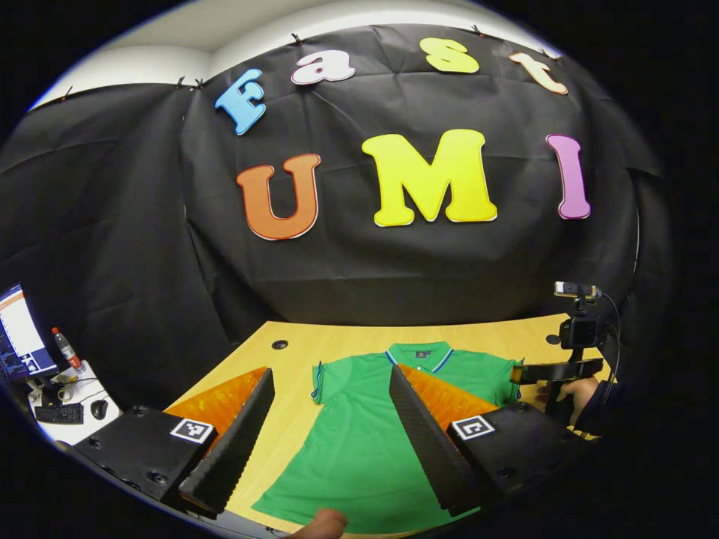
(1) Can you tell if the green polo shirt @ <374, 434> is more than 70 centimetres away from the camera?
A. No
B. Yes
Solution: A
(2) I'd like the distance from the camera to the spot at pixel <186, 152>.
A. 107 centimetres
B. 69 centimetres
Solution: B
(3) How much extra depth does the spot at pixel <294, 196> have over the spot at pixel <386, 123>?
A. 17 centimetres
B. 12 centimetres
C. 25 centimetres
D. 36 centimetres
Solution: B
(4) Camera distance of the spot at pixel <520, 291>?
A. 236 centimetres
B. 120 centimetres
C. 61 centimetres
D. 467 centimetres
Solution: C
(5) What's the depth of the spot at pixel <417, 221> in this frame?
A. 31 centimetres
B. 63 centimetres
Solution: B
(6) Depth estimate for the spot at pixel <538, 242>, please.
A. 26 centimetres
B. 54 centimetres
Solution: B
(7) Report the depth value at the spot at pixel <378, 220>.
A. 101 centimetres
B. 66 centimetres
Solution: B
